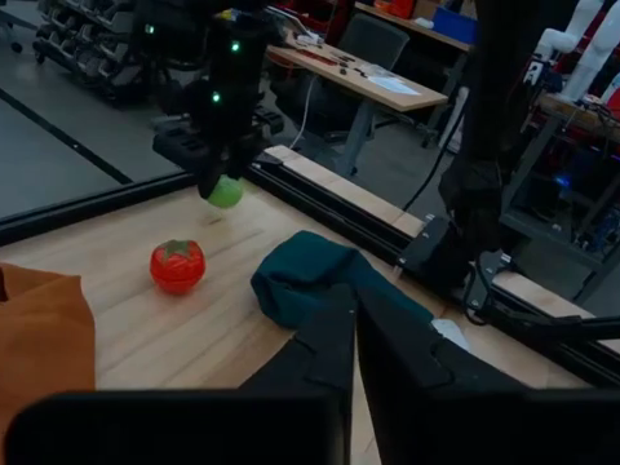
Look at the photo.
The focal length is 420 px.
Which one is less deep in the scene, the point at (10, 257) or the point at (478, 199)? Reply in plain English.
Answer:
Between the point at (478, 199) and the point at (10, 257), the nearer to the camera turns out to be the point at (10, 257).
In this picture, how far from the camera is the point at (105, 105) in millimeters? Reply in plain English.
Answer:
The point at (105, 105) is at a depth of 2993mm.
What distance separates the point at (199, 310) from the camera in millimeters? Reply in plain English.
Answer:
From the viewpoint of this photo, the point at (199, 310) is 424mm away.
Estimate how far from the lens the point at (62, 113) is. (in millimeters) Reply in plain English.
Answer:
The estimated depth of the point at (62, 113) from the camera is 2708mm.
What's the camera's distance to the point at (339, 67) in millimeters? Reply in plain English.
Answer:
In camera coordinates, the point at (339, 67) has a depth of 2217mm.
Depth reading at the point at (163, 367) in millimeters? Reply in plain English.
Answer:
From the viewpoint of this photo, the point at (163, 367) is 357mm away.
